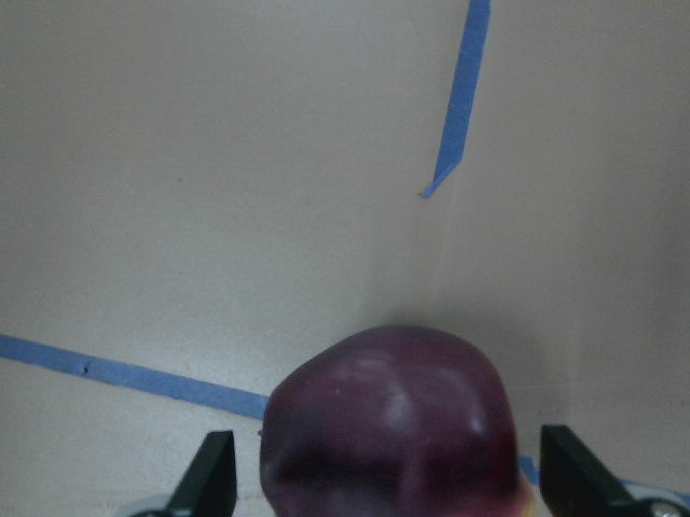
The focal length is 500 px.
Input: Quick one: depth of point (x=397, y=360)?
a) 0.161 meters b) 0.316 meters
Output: a) 0.161 meters
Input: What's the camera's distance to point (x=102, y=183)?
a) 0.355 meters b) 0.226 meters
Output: b) 0.226 meters
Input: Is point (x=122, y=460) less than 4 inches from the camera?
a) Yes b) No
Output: b) No
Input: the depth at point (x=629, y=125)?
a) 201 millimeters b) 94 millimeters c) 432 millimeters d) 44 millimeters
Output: a) 201 millimeters
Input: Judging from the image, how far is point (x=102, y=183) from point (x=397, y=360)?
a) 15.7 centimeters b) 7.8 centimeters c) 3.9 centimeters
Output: a) 15.7 centimeters
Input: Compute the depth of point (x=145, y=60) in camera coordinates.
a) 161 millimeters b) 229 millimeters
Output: b) 229 millimeters
